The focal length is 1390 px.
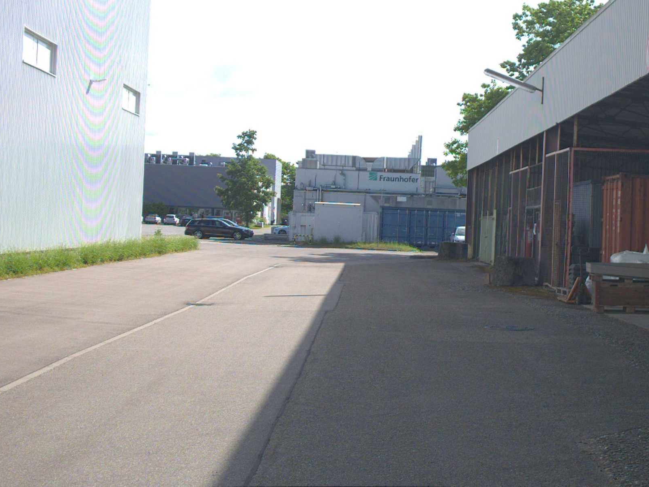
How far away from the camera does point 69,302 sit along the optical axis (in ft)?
78.1

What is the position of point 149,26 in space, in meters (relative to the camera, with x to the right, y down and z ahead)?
(-7.33, -9.04, 58.33)

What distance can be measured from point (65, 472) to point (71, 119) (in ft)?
122

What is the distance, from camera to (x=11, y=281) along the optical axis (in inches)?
1109

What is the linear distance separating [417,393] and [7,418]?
3.73m

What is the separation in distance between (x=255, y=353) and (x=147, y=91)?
1772 inches

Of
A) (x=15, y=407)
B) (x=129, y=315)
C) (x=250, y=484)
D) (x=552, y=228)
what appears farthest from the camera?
(x=552, y=228)

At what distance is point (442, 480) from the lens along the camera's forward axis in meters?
8.34

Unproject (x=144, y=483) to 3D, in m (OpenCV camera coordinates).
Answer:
(-1.04, 1.38, 8.04)

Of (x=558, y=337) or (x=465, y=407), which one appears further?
(x=558, y=337)

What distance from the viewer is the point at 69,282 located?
1149 inches

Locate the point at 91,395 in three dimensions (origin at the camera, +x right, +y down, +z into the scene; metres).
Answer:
(-2.03, 1.32, 12.14)

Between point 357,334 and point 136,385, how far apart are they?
6279 mm

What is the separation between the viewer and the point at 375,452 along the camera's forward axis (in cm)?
937

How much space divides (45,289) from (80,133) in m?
20.0

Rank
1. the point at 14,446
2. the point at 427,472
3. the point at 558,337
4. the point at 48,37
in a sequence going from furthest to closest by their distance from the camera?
the point at 48,37, the point at 558,337, the point at 14,446, the point at 427,472

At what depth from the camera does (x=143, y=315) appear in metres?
22.0

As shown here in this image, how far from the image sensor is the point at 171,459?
891 centimetres

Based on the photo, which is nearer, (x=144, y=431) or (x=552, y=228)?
(x=144, y=431)

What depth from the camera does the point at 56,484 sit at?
814 centimetres

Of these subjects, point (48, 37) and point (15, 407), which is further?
point (48, 37)

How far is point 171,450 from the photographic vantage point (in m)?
9.27

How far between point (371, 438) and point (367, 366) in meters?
4.71
